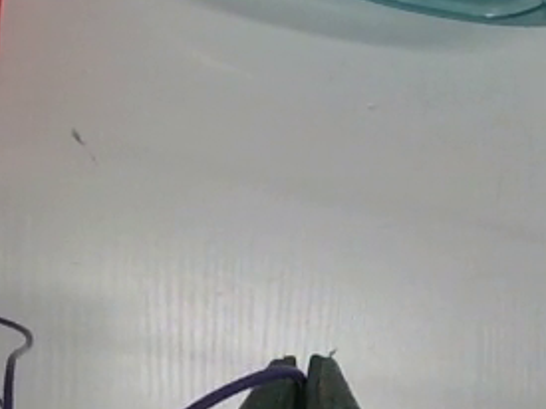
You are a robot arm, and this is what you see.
(1) Looking at this photo, what's the depth of point (366, 328) (centimetres)? Roughly is fine. Tell me briefly.
Solution: From the lens, point (366, 328) is about 36 centimeters away.
(2) Along the viewing direction, how far away is point (493, 288) (centimetres)? Roughly is fine. Tell me briefly.
Solution: The camera is separated from point (493, 288) by 38 centimeters.
(3) Give me the depth of point (467, 265). [centimetres] Roughly is fine. Tell me briefly.
Solution: The camera's distance to point (467, 265) comes out to 38 centimeters.
(4) What's the depth of point (374, 219) in this frame (centimetres)? Roughly is fine. Tell me briefly.
Solution: The camera depth at point (374, 219) is 37 centimeters.
